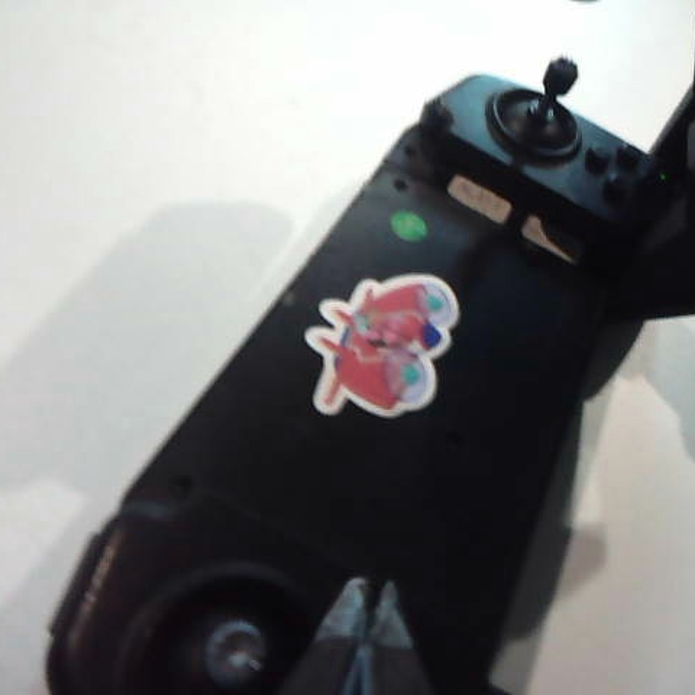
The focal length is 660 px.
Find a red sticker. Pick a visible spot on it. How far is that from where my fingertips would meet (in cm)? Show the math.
Where the fingertips would meet: at (370, 613), depth ≈ 9.5 cm
Red sticker: at (382, 343), depth ≈ 16.2 cm
Forward = object depth - fingertip depth = 16.2 - 9.5 = 6.7 cm
Right of the fingertips ≈ -0.4 cm
Down from the fingertips ≈ -3.9 cm
Distance = √(forward² + right² + down²) = √(6.7² + (-0.4)² + (-3.9)²) = 7.8 cm
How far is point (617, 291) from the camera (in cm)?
19.5
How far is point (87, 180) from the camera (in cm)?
18.8
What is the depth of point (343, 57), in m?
0.252
